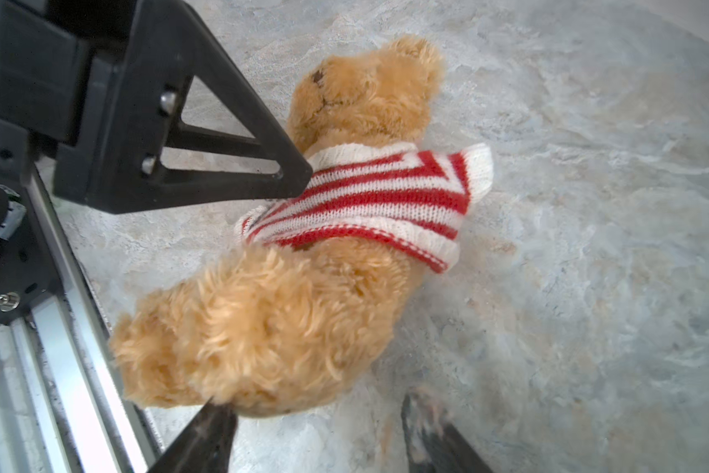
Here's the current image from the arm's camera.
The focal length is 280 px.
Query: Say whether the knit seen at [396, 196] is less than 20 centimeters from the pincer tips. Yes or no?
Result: yes
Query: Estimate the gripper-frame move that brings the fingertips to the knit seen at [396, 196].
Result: 4.5 centimeters right, 4.2 centimeters up, 7.8 centimeters forward
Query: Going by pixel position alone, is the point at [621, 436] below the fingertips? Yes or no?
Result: yes
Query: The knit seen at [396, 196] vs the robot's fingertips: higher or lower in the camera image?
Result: higher
